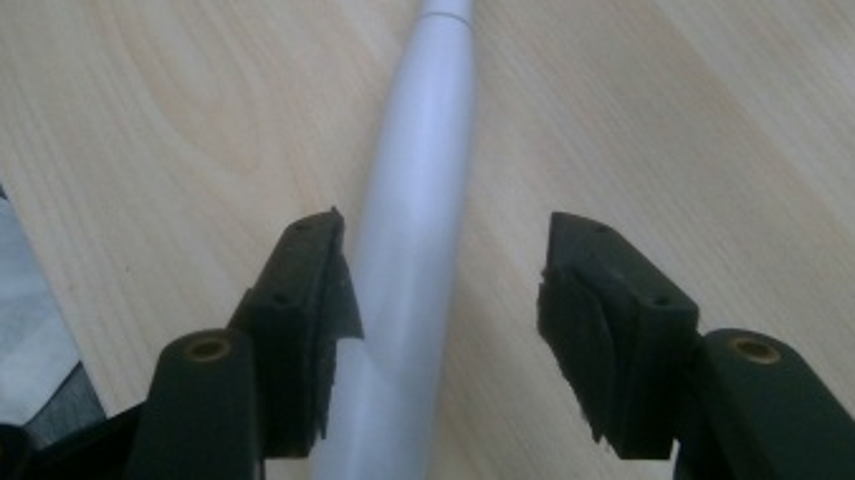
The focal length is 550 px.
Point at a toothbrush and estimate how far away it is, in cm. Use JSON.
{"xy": [370, 468], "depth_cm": 12.0}
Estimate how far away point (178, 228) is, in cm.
15.6
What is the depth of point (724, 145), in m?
0.15
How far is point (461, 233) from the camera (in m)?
0.15
